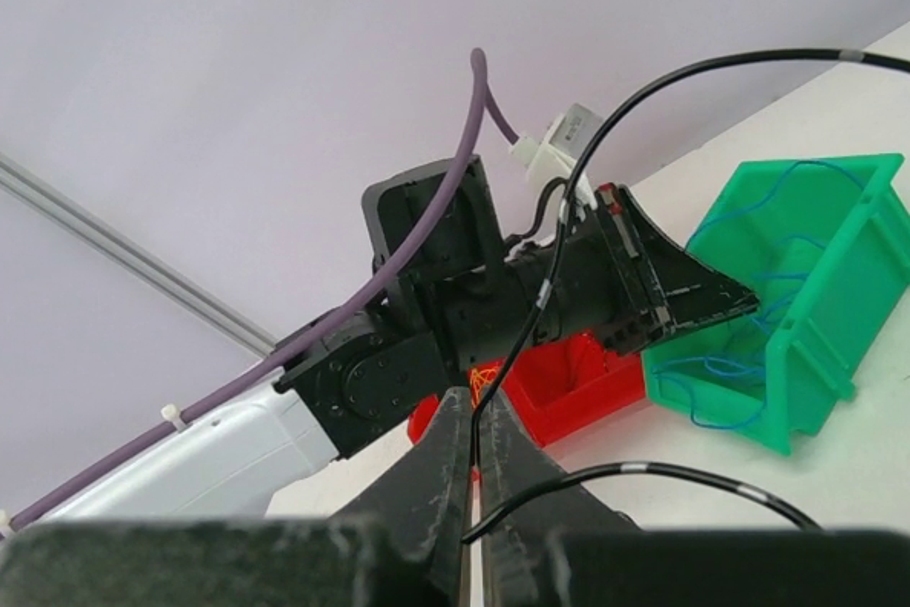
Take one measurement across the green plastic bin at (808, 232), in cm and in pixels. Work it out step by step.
Actual size ≈ 19.0 cm
Opposite edges: (706, 424), (871, 154)
Size in the image = sqrt((871 - 706)^2 + (424 - 154)^2) = 316 px
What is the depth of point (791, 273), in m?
0.49
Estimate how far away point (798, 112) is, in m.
0.60
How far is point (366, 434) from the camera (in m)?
0.36
